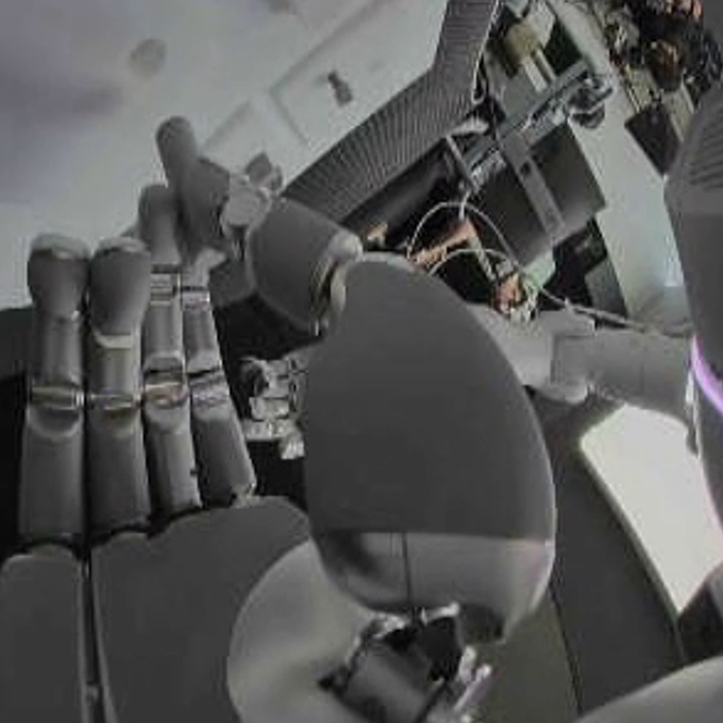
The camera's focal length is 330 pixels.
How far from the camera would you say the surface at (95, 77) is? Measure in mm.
Somewhere near 77 millimeters.
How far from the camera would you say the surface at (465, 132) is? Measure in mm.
Somewhere near 1483 millimeters.
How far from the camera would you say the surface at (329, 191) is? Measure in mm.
Somewhere near 472 millimeters.
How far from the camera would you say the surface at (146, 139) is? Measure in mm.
Somewhere near 134 millimeters.
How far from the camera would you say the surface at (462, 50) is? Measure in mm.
Somewhere near 330 millimeters.
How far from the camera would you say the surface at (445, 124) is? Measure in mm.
Somewhere near 576 millimeters.
